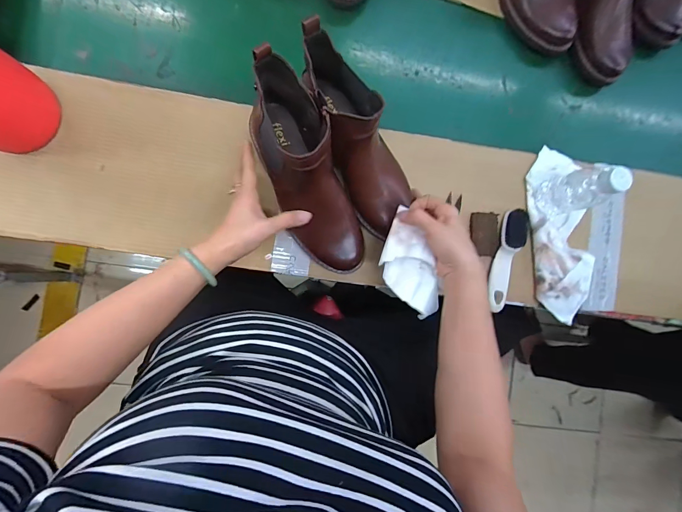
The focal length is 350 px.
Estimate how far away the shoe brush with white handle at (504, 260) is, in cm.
53.4
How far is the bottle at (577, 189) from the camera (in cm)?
49.8
